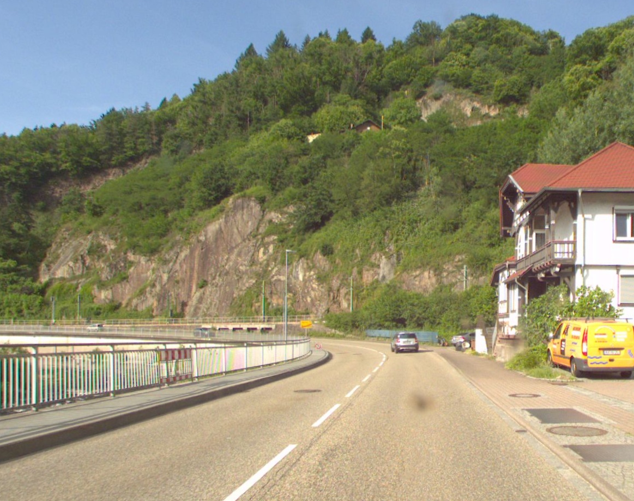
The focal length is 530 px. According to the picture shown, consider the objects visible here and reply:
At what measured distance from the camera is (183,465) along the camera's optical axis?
21.8 feet

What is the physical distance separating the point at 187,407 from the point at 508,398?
24.3ft

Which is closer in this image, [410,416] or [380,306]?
[410,416]

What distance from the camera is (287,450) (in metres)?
7.22

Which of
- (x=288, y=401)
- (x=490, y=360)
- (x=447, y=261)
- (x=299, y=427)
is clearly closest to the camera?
(x=299, y=427)

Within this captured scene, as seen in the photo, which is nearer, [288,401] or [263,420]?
[263,420]

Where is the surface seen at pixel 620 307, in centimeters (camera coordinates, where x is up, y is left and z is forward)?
(-238, -1356, 2156)

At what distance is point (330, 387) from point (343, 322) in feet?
199

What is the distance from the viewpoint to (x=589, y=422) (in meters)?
7.95

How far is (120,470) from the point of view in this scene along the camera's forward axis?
650 centimetres

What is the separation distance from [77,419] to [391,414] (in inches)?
218

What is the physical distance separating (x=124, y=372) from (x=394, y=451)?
27.3 ft

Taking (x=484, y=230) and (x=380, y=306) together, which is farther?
(x=484, y=230)

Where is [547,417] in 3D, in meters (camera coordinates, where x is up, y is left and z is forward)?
(-2.94, -4.18, 8.71)

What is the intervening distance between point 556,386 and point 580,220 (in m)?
11.0

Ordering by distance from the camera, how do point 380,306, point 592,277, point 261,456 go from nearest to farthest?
point 261,456 → point 592,277 → point 380,306

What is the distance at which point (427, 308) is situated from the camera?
6172 cm

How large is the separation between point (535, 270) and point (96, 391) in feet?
68.2

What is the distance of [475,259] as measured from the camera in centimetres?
7349

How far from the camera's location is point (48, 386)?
10542mm

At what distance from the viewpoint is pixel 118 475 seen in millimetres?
6282

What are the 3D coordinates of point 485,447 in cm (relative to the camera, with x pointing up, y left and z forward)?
(-263, -231, 666)

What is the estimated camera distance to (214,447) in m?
7.61
